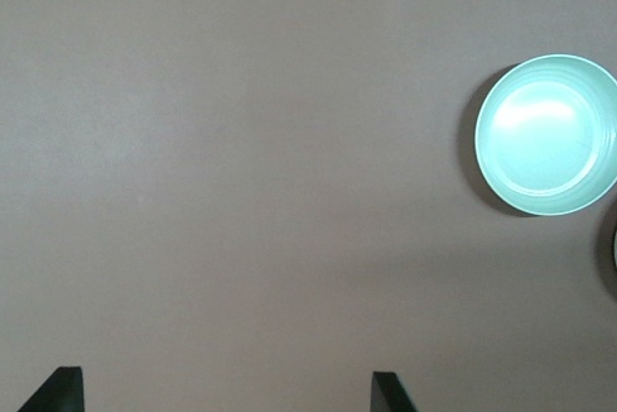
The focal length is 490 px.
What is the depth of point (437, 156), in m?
0.632
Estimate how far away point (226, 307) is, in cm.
65.1
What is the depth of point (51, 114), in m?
0.623
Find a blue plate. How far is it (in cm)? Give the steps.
Location: (555, 119)
Edges: (554, 54), (554, 214)
Span in the image = 214 − 54 = 160 px
Actual span ≈ 19.8 cm
Depth = focal length × actual span / span in the image = 490 × 19.8 / 160 = 60.6 cm
